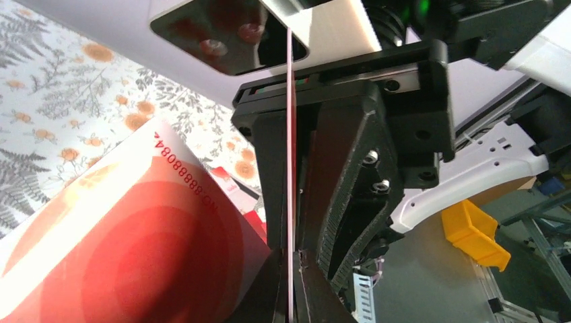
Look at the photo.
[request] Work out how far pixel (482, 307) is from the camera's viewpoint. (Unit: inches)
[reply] 26.3
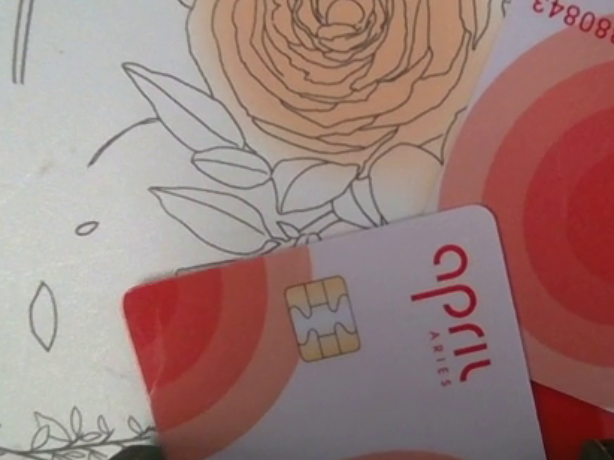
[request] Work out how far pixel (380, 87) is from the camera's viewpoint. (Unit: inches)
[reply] 3.5
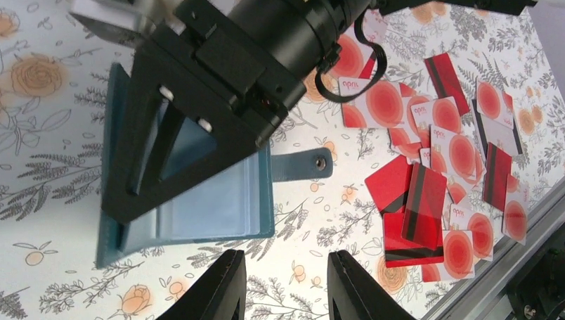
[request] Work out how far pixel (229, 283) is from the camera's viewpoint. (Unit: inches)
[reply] 2.9
